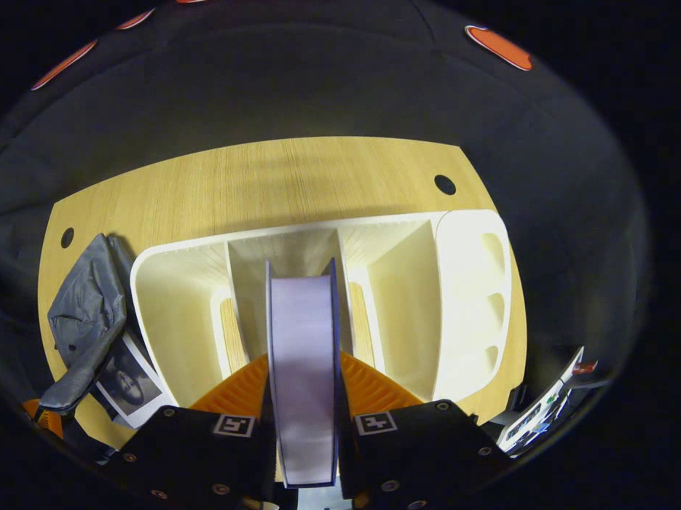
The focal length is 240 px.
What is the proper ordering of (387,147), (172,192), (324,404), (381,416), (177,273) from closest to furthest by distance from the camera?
(381,416), (324,404), (177,273), (172,192), (387,147)

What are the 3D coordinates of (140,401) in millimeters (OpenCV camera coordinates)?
(-266, 240, 169)

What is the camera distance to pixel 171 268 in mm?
169

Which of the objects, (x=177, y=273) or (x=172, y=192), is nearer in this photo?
(x=177, y=273)

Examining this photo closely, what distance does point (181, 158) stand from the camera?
0.350 meters

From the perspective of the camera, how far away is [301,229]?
170mm

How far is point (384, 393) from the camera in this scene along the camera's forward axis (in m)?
0.091

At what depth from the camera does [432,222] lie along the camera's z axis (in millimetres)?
198

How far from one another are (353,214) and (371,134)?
21.8cm

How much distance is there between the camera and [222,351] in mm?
280

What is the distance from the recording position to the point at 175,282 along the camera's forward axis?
7.58 inches

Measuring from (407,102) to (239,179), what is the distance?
33.3 centimetres

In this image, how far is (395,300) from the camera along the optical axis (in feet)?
0.991

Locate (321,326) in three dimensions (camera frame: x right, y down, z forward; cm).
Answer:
(-0.9, 4.4, 12.3)

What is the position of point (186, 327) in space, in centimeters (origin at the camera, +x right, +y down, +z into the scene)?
(-16.7, 9.3, 20.7)

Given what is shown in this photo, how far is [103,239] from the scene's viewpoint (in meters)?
0.233

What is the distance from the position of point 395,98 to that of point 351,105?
76mm

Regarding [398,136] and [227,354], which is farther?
[398,136]

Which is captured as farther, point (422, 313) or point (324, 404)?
point (422, 313)

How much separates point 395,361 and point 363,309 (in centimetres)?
10.6

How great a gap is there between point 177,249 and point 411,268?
8.99 inches

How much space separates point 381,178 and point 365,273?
203 millimetres

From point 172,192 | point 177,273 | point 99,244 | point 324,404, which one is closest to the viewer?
point 324,404
